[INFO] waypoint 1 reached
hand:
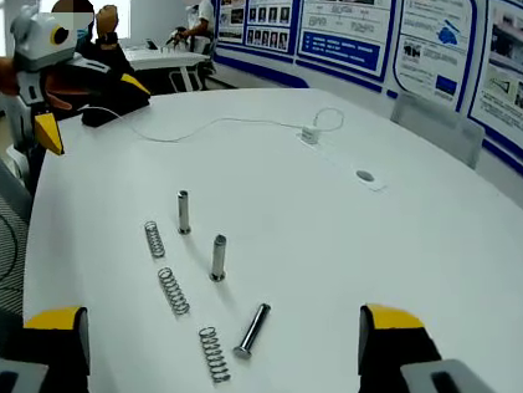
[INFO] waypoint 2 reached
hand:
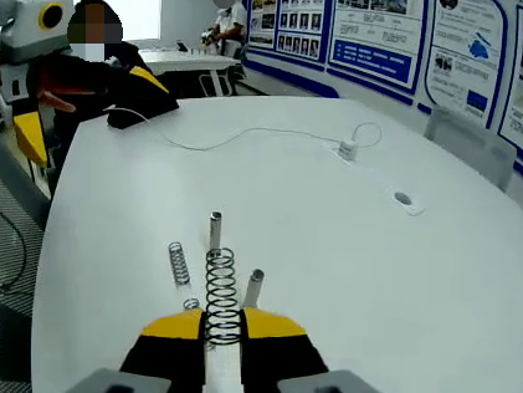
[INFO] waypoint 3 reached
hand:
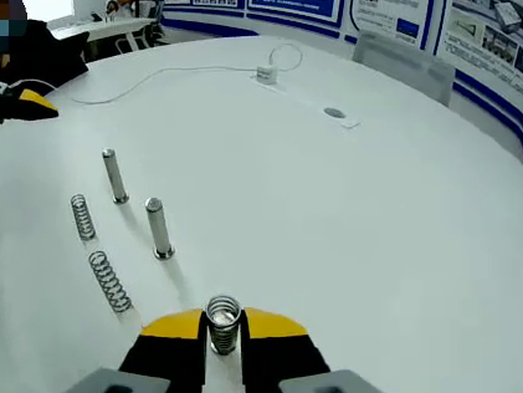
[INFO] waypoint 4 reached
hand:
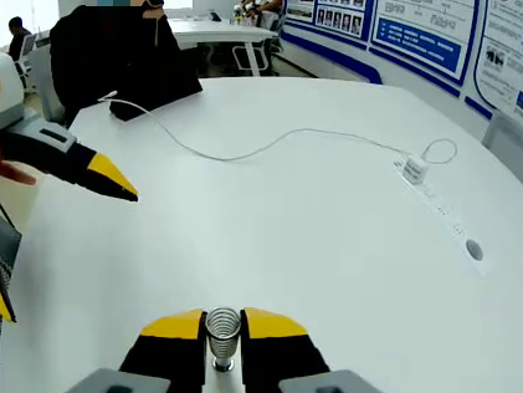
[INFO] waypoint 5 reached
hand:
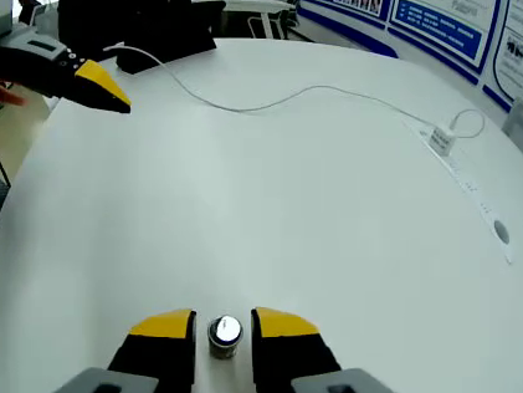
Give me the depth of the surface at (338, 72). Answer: Its depth is about 514 millimeters.
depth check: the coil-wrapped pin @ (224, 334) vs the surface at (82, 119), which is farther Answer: It's the surface at (82, 119).
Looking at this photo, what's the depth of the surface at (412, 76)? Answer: Roughly 657 millimeters from the viewpoint.
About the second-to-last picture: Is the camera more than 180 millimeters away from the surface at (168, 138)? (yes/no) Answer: Yes
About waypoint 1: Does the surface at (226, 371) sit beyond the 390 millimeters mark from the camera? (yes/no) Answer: No
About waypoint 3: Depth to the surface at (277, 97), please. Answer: Its depth is about 469 millimeters.
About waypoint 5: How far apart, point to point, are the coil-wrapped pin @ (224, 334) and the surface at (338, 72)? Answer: It comes to 558 millimeters.
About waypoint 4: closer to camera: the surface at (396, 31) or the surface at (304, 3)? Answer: The surface at (396, 31) is in front.
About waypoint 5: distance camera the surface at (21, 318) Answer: Approximately 115 millimeters.
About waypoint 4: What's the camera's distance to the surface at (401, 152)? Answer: I'd estimate 482 millimeters.
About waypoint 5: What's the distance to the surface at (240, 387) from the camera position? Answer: 127 millimeters.
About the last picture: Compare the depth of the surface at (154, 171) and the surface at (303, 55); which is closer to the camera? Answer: The surface at (154, 171) is closer.
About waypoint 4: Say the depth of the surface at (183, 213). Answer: The surface at (183, 213) sits about 293 millimeters away.
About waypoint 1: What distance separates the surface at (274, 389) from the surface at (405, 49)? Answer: Approximately 2361 millimeters.
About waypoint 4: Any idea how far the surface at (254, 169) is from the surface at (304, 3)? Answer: It's about 3929 millimeters.
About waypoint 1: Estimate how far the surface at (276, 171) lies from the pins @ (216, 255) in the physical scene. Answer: ~266 millimeters
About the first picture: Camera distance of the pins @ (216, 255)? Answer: Close to 247 millimeters.
